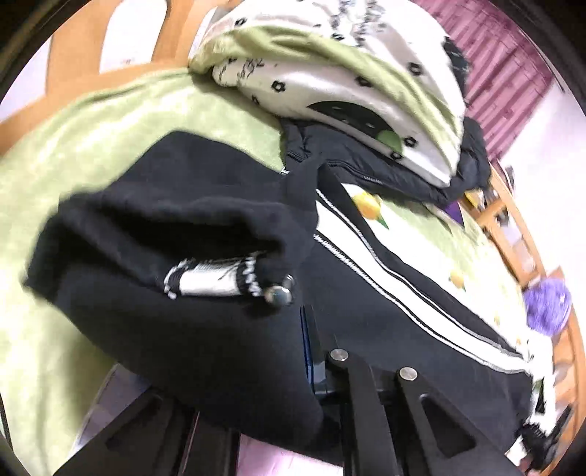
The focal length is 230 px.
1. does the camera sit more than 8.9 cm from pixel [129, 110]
yes
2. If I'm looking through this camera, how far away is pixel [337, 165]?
33.1 cm
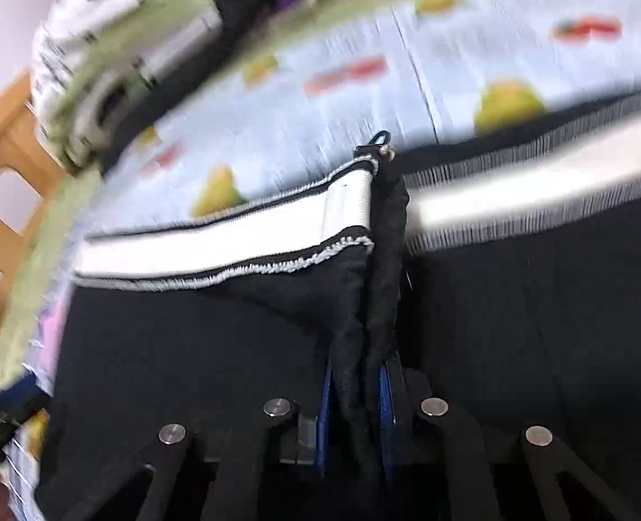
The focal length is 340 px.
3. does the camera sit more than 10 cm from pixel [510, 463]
no
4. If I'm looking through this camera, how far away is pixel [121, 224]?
35.5 cm
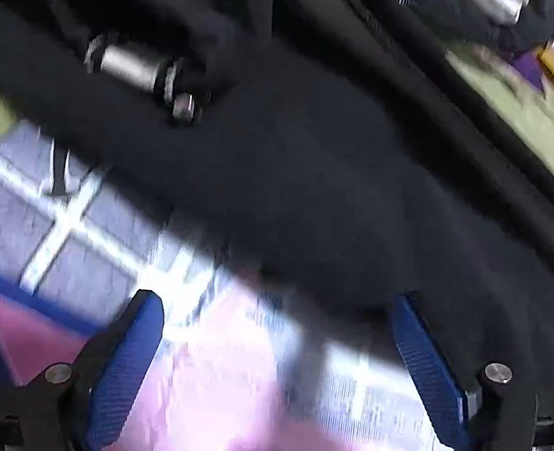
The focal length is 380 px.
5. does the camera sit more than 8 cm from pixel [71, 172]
yes
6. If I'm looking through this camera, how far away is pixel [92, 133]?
11.9 cm
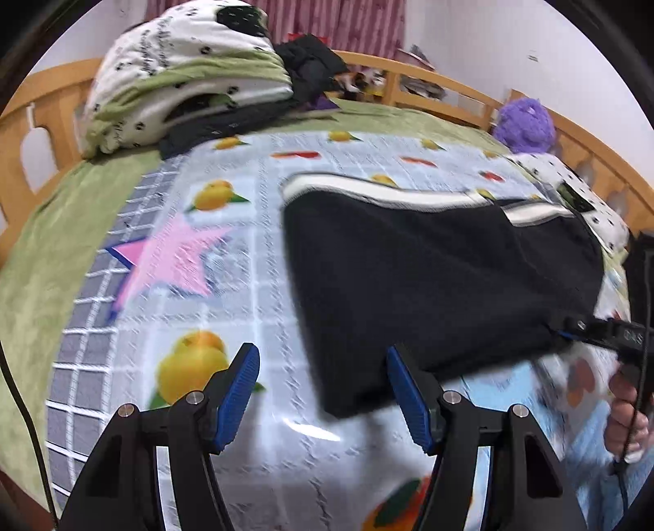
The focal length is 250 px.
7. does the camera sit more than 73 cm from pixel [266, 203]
no
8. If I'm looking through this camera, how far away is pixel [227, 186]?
32.0 cm
